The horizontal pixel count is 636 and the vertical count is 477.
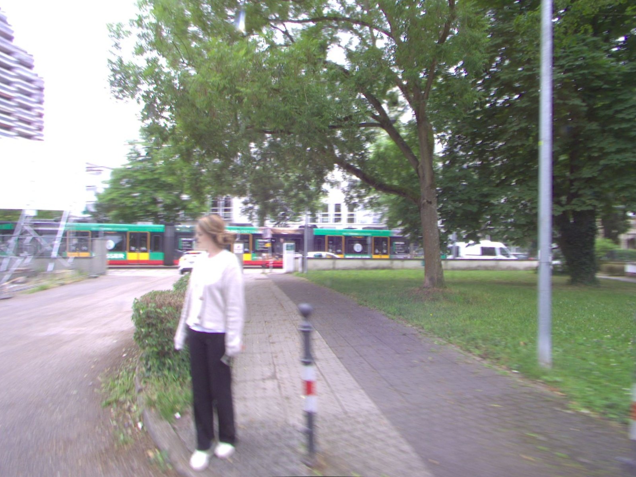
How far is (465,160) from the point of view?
15199 mm

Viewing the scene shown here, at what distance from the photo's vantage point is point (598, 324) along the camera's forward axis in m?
6.70

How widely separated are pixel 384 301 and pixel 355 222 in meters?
49.7

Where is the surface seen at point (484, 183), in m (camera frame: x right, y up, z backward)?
(6.32, 2.01, -14.90)

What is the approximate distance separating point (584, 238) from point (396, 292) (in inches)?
333

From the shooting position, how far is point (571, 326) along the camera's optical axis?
21.0 ft

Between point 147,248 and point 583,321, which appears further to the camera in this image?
point 147,248

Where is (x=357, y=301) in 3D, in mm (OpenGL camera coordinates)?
(981, -1497, -9700)

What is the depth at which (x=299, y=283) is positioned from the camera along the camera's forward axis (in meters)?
15.5

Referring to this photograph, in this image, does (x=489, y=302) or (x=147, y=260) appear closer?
(x=489, y=302)

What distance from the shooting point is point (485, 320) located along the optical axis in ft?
22.9

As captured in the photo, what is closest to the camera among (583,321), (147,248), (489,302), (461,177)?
(583,321)

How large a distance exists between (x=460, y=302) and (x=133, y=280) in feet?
49.3

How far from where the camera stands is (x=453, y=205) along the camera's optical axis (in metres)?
13.9

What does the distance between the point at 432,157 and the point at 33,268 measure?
20.2 m

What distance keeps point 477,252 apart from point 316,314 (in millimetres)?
25366

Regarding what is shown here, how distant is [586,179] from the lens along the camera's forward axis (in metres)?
12.9

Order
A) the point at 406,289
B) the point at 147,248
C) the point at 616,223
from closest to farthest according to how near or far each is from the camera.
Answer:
the point at 406,289 → the point at 616,223 → the point at 147,248

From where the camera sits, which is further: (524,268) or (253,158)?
(524,268)

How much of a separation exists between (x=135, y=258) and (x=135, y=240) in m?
1.30

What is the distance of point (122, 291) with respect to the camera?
14.0m

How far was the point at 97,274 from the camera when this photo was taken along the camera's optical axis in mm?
21122

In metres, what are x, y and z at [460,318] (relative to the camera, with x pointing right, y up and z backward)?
(2.59, -1.41, -7.11)
